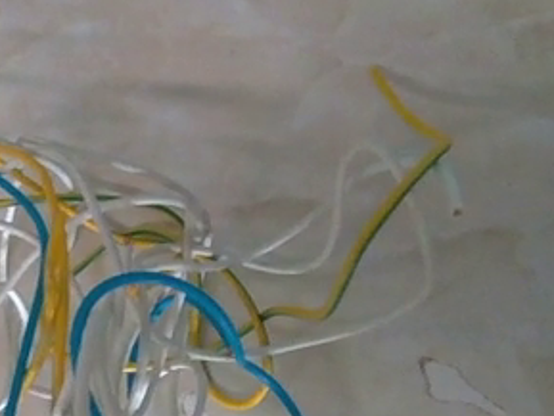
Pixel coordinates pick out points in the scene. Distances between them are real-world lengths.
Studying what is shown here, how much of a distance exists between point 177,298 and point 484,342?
59 millimetres

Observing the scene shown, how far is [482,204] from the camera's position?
5.92 inches

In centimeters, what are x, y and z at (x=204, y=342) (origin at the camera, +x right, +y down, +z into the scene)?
(-1.6, 2.9, 16.3)

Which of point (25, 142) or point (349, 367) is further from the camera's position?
point (25, 142)

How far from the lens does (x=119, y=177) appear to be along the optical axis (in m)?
0.177

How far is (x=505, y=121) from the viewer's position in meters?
0.151

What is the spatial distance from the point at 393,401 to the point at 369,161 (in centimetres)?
4.7

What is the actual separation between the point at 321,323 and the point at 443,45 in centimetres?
6.1

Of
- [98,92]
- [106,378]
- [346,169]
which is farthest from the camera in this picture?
[98,92]

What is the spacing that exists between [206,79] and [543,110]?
0.229 feet

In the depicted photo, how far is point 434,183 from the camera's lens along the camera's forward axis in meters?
0.154

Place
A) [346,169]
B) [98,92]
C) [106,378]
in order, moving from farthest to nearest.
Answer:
[98,92] > [346,169] > [106,378]

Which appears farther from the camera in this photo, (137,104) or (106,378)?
(137,104)

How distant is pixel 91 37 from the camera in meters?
0.185

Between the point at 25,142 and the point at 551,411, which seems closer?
the point at 551,411

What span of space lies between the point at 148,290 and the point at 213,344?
2.1 centimetres

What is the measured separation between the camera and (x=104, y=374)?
13.7 centimetres

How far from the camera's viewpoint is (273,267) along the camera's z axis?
16.2cm

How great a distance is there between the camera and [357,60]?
0.162m

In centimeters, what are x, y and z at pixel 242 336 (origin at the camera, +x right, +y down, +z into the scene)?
(-0.8, 2.7, 16.2)

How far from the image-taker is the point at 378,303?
0.154m

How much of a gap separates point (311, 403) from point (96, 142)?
0.258ft

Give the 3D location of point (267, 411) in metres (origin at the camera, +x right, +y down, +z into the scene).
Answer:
(-0.002, 0.042, 0.158)
